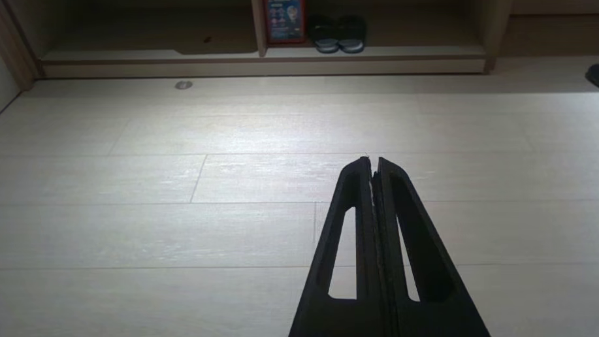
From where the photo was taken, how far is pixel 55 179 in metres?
1.200

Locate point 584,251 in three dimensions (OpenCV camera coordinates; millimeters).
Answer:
(638, 183, 883)

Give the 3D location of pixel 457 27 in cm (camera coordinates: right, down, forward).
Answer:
(61.5, -54.6, 162.1)

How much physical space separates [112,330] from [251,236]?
1.097 ft

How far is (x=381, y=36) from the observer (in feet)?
5.276

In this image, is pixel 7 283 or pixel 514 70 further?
pixel 514 70

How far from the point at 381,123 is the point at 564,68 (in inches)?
30.32

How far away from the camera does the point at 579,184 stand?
1.041 m

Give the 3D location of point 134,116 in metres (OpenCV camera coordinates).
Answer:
(-0.523, -0.165, 1.414)

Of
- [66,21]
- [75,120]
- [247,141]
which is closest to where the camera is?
[247,141]

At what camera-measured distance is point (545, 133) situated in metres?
1.214

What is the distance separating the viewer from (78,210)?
3.611 ft

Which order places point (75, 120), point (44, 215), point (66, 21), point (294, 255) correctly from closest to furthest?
point (294, 255) < point (44, 215) < point (75, 120) < point (66, 21)

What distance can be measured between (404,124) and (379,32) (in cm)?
51.1

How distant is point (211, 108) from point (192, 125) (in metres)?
0.106

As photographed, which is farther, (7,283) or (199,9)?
(199,9)

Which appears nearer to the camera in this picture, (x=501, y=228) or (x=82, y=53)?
(x=501, y=228)

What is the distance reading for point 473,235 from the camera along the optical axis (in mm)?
944

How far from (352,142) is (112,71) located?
0.930 meters

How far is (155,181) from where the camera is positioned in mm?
1161

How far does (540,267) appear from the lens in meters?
0.860

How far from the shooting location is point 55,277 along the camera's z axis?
0.948 m

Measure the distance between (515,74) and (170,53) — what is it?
48.78 inches
